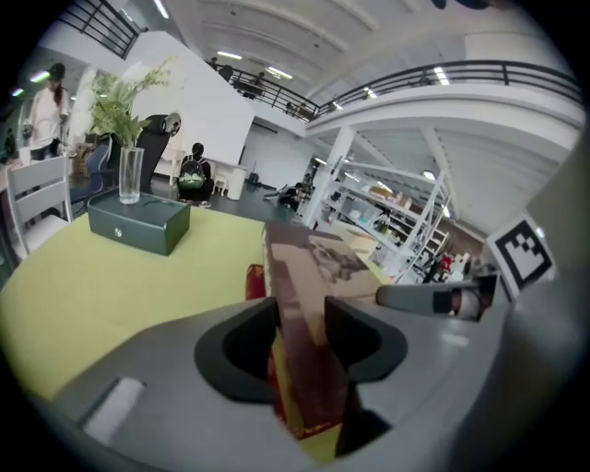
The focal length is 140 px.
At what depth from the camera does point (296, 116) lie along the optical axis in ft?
13.389

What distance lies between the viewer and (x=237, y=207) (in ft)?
8.456

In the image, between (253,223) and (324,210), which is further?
(324,210)

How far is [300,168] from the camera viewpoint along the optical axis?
19.346 ft

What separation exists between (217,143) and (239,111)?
84.2 centimetres

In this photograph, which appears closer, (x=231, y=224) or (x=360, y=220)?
(x=231, y=224)

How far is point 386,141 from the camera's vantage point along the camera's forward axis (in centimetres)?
260.5

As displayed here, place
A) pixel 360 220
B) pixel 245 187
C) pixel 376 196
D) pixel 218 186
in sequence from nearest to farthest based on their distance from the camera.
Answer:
pixel 376 196, pixel 360 220, pixel 218 186, pixel 245 187

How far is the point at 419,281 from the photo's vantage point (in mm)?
3848

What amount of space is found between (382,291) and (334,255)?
90 millimetres

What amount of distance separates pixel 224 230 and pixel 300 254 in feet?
1.119

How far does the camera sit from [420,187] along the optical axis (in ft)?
4.907

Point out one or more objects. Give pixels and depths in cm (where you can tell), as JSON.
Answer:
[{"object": "brown book", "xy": [310, 303]}, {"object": "red book", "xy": [254, 280], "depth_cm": 24.1}]

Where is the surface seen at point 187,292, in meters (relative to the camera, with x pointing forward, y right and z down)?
(0.195, -0.193, 0.111)

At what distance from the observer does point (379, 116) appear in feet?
5.396

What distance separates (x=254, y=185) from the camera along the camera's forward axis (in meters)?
5.213

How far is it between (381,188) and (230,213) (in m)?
2.363

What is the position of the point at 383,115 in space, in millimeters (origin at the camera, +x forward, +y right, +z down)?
(1578, 1325, -1772)
